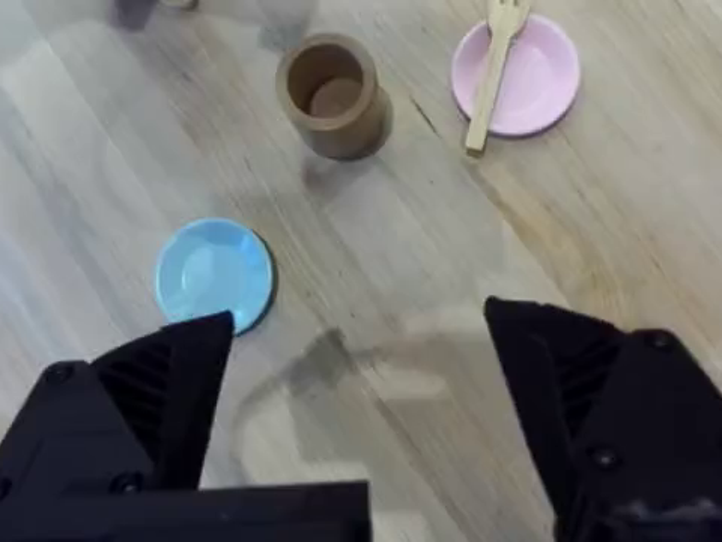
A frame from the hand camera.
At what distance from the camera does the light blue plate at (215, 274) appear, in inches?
About 14.3 in
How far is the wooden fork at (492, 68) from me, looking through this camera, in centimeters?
About 34.1 cm
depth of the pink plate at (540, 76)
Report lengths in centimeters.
About 34.8 cm
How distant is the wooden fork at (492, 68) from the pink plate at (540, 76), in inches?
About 1.3 in
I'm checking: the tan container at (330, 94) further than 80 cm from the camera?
No
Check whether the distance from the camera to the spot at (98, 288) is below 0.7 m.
Yes
